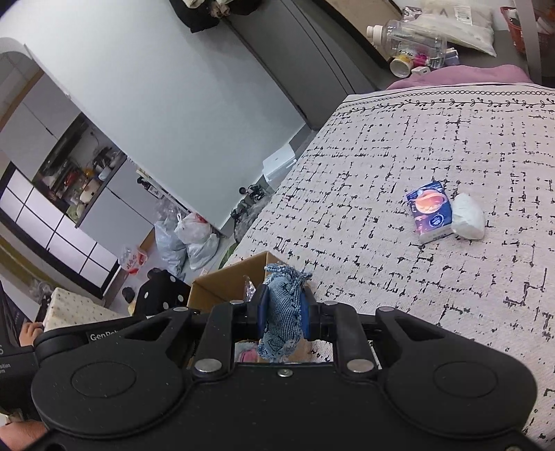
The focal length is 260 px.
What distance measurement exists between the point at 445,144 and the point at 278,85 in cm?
139.9

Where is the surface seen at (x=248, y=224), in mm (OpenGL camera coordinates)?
(-178, 17, -1253)

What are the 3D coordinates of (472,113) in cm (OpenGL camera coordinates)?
(31.5, 19.3, -31.8)

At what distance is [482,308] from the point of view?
7.22 inches

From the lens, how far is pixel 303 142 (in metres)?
1.647

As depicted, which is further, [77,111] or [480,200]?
[77,111]

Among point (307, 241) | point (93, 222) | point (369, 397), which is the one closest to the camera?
point (369, 397)

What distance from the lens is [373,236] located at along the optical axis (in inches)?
13.24

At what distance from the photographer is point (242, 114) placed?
1.391m

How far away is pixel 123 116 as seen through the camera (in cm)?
104.7

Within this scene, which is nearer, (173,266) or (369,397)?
(369,397)

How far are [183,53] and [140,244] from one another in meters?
1.833

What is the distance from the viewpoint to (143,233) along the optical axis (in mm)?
2274

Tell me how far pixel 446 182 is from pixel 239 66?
1.420m

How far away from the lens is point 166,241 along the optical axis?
4.928 feet

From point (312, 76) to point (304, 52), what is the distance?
0.511 ft

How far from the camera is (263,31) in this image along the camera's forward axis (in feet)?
3.613
